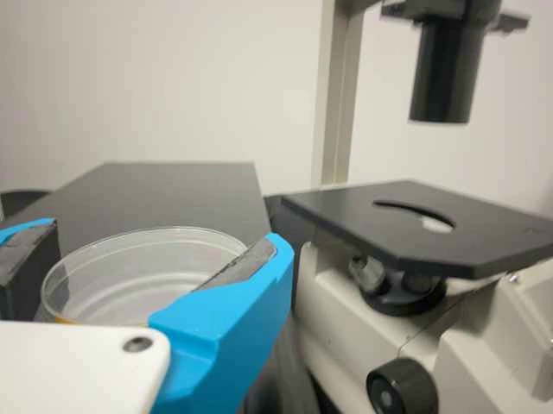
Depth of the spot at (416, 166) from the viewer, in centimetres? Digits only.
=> 105.6
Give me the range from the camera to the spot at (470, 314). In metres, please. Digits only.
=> 0.272
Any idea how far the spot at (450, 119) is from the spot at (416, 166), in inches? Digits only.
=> 31.8
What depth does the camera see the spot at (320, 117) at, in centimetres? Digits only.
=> 42.3
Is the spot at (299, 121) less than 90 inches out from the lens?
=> yes
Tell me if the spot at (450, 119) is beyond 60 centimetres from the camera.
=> no
